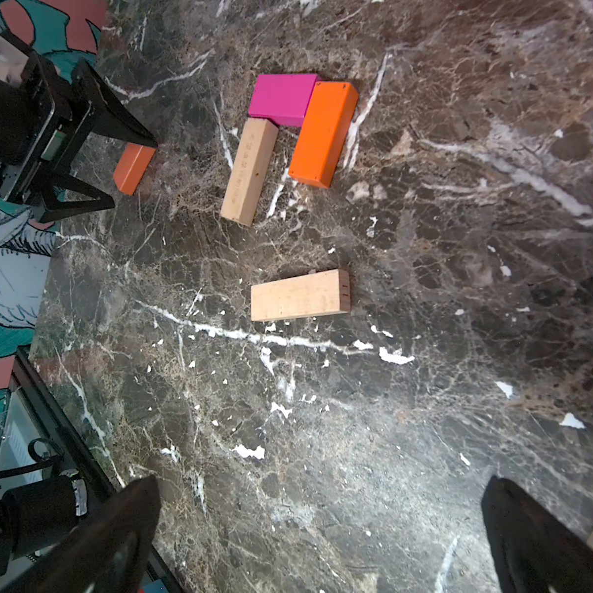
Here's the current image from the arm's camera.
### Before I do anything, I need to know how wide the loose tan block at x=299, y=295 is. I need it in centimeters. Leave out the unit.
2.6

